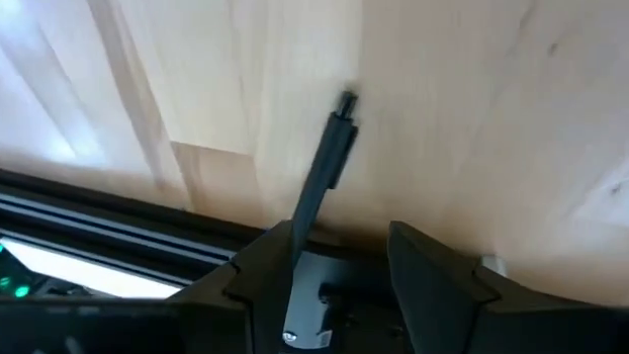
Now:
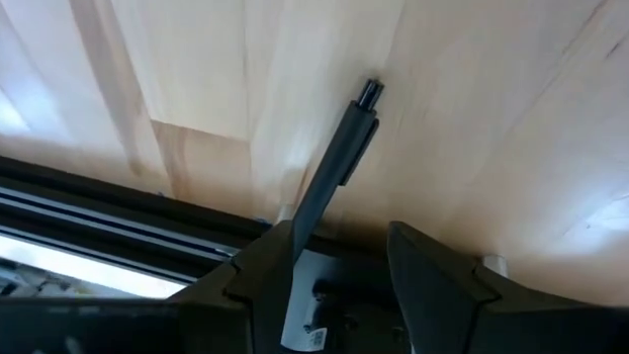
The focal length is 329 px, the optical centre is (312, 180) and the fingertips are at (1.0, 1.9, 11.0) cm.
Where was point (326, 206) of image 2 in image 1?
[319, 208]
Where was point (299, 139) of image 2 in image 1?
[295, 151]
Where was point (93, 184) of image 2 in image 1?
[126, 202]
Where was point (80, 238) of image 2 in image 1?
[110, 250]
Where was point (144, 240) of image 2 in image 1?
[168, 251]
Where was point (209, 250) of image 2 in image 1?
[225, 258]
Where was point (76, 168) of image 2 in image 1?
[113, 189]
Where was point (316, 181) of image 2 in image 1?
[308, 186]
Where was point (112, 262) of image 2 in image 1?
[140, 273]
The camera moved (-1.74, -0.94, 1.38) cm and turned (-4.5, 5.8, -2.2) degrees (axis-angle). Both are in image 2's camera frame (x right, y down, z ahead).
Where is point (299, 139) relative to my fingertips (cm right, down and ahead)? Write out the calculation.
Match in image 1: (295, 151)
Lens distortion: small
With the camera's turn undone = (295, 151) rotated by (4.5, -5.8, 2.2) degrees = (263, 123)
Shift in x = 263 - 299 = -36 px
Pixels from centre = 263 - 312 = -49 px
Depth = (focal length * move right - pixels from centre * move ahead) / shift = (329 * (-1.74) - (-49) * 1.38) / (-36) = (-572.46 - (-67.62)) / (-36) = -504.84 / (-36) = 14.0 cm
Right of the camera = (x - centre x) * depth / focal length = (299 - 312) * 14.0 / 329 = -0.6 cm
Down from the camera = (y - centre y) * depth / focal length = (139 - 180) * 14.0 / 329 = -1.7 cm
Offset = (right, down, depth) - fingertips = (-0.6, -1.7, 14.0) - (1.0, 1.9, 11.0) = (-1.6, -3.6, 3.0) cm
Is that point where the fingertips would close? no
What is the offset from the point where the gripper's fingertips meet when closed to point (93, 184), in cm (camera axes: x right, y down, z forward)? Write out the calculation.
Match in image 1: (126, 202)
Lens distortion: small
With the camera's turn undone = (126, 202) rotated by (4.5, -5.8, 2.2) degrees = (79, 168)
Shift in y = 168 - 184 = -16 px
Pixels from centre = 168 - 180 = -12 px
Depth = (focal length * move down - pixels from centre * move ahead) / shift = (329 * (-0.94) - (-12) * 1.38) / (-16) = (-309.26 - (-16.56)) / (-16) = -292.7 / (-16) = 18.3 cm
Right of the camera ≈ -12.4 cm
Down from the camera ≈ 0.2 cm
Offset = (right, down, depth) - fingertips = (-12.4, 0.2, 18.3) - (1.0, 1.9, 11.0) = (-13.4, -1.7, 7.3) cm
Is that point where the fingertips would close? no
